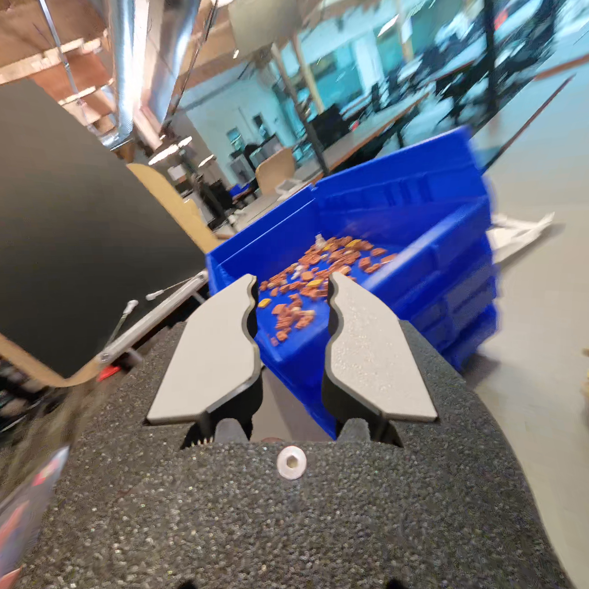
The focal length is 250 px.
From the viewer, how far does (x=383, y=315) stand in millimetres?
95

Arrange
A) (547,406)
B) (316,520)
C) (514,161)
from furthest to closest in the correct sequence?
(514,161), (547,406), (316,520)

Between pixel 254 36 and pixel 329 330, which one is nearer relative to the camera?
pixel 329 330

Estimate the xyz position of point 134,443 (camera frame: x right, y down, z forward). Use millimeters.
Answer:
(-37, 34, 57)

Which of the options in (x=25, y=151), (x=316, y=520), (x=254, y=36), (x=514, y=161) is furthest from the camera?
(x=514, y=161)

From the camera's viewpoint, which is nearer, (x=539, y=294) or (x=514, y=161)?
(x=539, y=294)

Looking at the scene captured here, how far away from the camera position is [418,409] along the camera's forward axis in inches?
2.50

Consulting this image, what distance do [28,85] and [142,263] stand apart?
34.8 centimetres

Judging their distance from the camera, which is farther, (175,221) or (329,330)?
(175,221)

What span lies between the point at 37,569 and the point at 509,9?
6193 mm

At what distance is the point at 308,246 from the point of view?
1.458 feet

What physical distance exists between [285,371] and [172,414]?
106mm

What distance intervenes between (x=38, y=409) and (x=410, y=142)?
20.464ft

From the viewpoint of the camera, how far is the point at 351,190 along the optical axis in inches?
12.86

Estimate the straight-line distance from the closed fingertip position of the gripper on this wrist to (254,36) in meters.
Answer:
0.64

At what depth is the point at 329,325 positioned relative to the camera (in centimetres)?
10.9

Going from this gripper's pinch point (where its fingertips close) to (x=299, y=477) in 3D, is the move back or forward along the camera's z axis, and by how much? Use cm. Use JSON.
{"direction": "back", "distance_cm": 9.6}

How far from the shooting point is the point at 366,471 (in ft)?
0.16

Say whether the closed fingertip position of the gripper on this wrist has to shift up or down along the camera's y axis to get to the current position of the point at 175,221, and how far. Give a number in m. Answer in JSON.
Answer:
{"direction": "up", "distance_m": 0.124}

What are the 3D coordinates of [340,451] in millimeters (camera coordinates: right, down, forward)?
(10, 33, 51)

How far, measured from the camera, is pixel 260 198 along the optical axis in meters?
2.31

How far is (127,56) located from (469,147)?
14.637 ft

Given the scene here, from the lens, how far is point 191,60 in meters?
4.97

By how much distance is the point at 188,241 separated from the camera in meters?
0.46

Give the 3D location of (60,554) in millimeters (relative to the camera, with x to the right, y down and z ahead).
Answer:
(-39, 44, 41)

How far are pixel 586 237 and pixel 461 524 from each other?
1.527 ft

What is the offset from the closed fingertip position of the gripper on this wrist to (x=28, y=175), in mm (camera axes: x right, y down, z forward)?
(-406, -173, 234)
